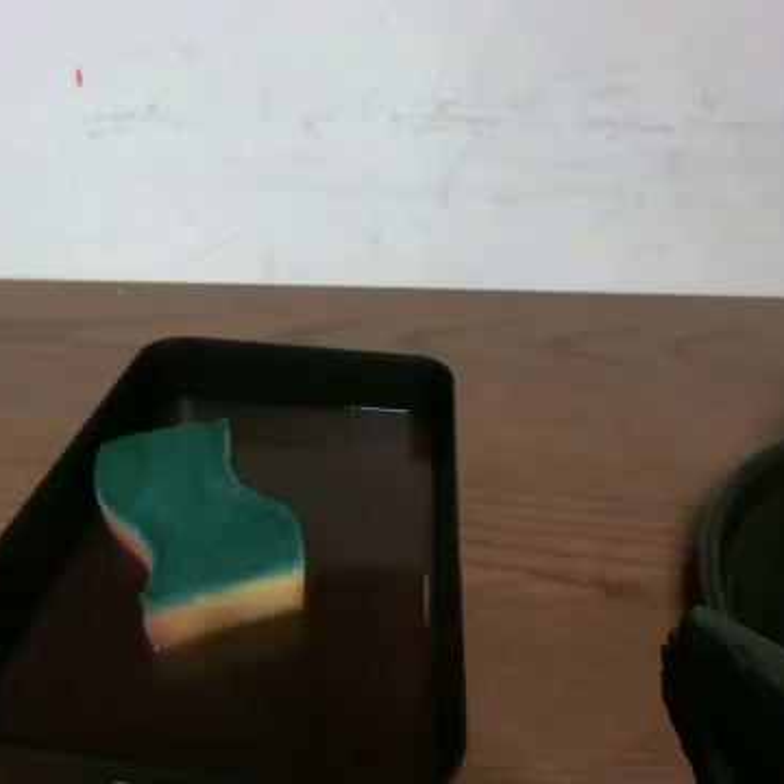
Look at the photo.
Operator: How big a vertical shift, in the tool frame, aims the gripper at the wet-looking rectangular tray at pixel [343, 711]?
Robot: 0.154 m down in the wrist view.
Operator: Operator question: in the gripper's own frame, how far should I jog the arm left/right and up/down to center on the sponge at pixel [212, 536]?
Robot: Move 0.052 m to the left and 0.120 m down.
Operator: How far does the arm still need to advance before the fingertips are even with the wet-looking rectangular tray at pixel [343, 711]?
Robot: Around 0.117 m to go.
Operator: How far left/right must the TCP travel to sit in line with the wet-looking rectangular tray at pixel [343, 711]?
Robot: Something like 0.005 m to the right.
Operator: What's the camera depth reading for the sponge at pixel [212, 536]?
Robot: It's roughly 0.309 m from the lens.
